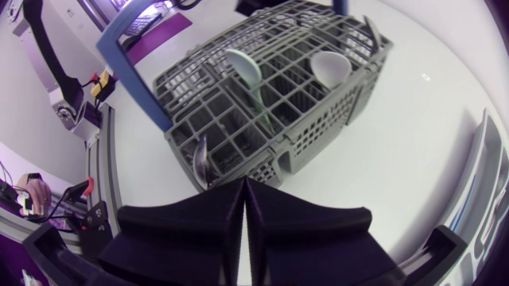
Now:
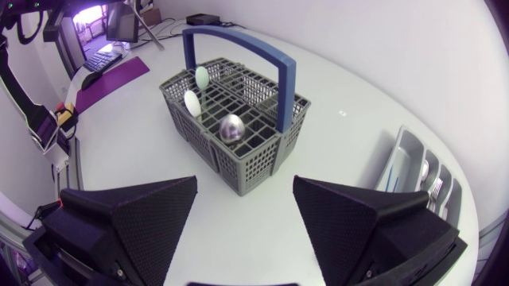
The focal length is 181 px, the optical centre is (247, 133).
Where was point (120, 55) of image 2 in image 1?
[159, 14]
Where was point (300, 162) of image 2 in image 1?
[383, 138]
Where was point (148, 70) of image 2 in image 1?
[190, 23]
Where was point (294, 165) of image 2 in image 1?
[377, 142]
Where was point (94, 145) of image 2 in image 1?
[129, 112]
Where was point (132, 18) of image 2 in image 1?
out of view
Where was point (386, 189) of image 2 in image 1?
[464, 189]
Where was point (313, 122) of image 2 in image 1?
[397, 85]
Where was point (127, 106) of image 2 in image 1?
[167, 64]
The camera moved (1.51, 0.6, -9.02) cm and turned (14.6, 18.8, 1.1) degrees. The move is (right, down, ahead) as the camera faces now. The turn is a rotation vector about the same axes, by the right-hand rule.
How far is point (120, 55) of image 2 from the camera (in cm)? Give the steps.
Same point in image 1: (159, 14)
Lens distortion: too large to triangulate
Depth by eye ~ 68.2 cm
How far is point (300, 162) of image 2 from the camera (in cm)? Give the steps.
Same point in image 1: (383, 138)
Lens distortion: too large to triangulate
Depth by eye ~ 32.7 cm
